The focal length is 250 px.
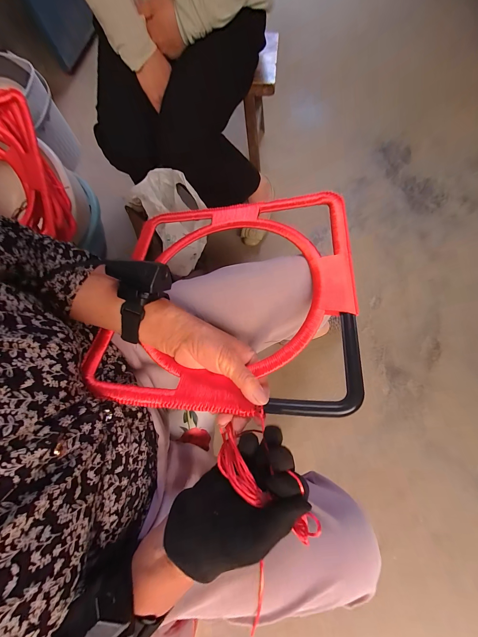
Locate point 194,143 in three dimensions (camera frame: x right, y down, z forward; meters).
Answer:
(-0.121, -0.474, 0.696)

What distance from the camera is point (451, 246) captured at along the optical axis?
0.93 metres

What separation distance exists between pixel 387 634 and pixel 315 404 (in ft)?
2.90

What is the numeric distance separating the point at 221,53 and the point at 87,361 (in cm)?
71.2

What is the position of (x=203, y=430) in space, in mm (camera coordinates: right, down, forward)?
(-65, 207, 440)

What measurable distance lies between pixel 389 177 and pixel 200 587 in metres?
1.25

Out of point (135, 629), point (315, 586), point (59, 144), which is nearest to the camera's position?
point (135, 629)

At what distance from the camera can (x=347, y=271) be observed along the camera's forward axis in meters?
0.32

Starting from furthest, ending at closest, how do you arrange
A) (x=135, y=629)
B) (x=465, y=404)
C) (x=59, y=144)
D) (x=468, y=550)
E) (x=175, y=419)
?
(x=59, y=144) → (x=465, y=404) → (x=468, y=550) → (x=175, y=419) → (x=135, y=629)

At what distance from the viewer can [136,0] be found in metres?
0.53

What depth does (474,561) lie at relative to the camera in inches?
24.33

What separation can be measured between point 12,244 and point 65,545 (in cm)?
27.6

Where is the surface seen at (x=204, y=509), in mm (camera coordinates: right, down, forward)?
(-33, 186, 230)

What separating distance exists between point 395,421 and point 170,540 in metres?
0.79

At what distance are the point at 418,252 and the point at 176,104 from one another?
92.4cm

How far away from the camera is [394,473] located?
28.68 inches

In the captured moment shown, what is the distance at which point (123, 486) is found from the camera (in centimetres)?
25.1

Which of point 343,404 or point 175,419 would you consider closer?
point 343,404

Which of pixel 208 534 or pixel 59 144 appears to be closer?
pixel 208 534

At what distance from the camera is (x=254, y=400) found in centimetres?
25.6

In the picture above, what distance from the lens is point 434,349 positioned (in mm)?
815

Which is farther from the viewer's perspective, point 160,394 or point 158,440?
point 158,440

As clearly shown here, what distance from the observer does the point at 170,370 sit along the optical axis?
0.996 feet
